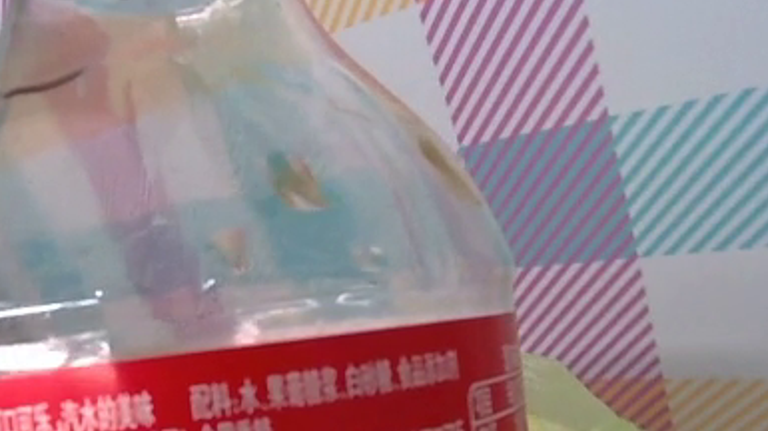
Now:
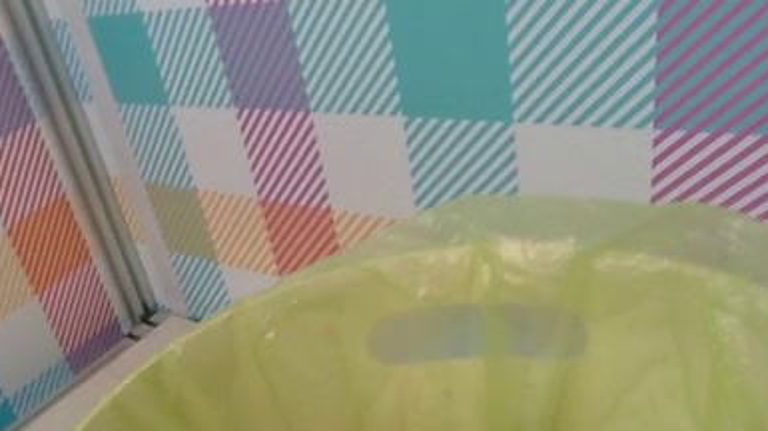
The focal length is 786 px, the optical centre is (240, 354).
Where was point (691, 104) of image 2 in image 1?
[518, 245]
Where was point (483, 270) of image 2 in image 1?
out of view
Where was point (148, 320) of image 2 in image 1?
out of view
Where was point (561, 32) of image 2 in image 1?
hidden
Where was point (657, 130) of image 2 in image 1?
hidden
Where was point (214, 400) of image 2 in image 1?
out of view
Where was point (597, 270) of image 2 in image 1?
hidden
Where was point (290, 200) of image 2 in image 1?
hidden
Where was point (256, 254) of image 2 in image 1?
hidden
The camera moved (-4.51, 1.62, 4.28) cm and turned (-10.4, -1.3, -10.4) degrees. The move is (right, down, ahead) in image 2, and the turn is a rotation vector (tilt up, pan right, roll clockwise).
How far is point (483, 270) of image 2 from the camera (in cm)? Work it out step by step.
In image 1: out of view, so can't triangulate
Depth by eye ≈ 31.2 cm
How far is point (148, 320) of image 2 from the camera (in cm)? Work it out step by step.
In image 1: out of view, so can't triangulate
Depth by eye ≈ 99.6 cm
